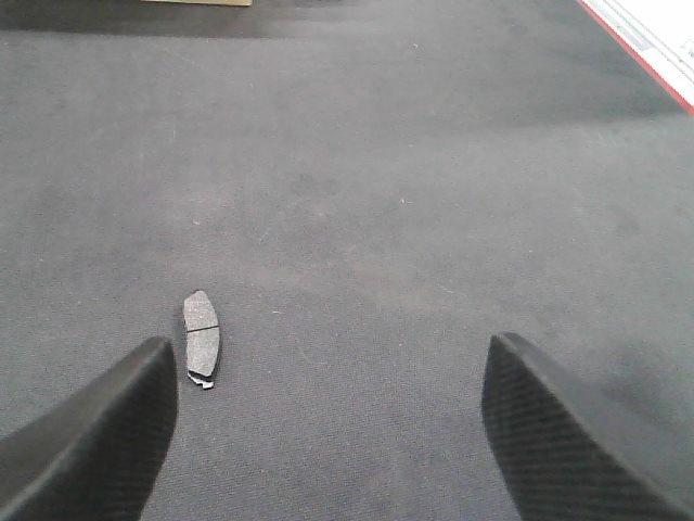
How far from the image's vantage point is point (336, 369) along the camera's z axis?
21.97 inches

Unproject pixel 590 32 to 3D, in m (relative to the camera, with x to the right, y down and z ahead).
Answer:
(0.537, -0.429, 1.130)

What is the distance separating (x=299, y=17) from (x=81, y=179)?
54.7 centimetres

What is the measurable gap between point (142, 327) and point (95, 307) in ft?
0.181

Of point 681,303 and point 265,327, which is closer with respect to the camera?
point 265,327

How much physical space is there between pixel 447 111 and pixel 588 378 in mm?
483

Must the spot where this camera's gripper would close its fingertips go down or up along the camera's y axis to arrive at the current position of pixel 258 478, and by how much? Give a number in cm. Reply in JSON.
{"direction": "down", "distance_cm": 18.6}

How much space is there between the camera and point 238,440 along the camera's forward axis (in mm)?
500

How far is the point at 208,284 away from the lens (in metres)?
0.606

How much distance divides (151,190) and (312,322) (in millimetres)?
279

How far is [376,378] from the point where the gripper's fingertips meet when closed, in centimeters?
45.4

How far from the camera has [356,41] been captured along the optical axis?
99.1 centimetres

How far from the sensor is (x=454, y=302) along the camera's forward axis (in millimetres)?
633

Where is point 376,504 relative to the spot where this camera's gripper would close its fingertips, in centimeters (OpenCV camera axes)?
(3.8, 20.8, 36.0)

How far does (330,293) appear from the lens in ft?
2.031

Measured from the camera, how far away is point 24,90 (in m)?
0.784

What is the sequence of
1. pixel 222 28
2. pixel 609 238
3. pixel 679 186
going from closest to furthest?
pixel 609 238 < pixel 679 186 < pixel 222 28

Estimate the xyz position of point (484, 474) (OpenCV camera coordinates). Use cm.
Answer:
(14.1, 22.4, 50.8)

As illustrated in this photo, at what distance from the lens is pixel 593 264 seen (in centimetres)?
69.8

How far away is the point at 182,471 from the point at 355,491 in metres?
0.155

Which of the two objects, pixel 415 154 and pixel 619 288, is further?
pixel 415 154

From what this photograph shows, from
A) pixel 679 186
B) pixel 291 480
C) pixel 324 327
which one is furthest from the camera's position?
pixel 679 186

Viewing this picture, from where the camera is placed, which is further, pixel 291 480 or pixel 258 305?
pixel 258 305

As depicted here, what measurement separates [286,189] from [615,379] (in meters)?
0.451

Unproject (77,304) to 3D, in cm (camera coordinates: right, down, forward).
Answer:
(-27.0, 7.1, 56.8)

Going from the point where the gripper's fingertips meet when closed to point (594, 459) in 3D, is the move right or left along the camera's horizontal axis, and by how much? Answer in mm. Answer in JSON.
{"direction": "right", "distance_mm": 34}

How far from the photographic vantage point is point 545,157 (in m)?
0.832
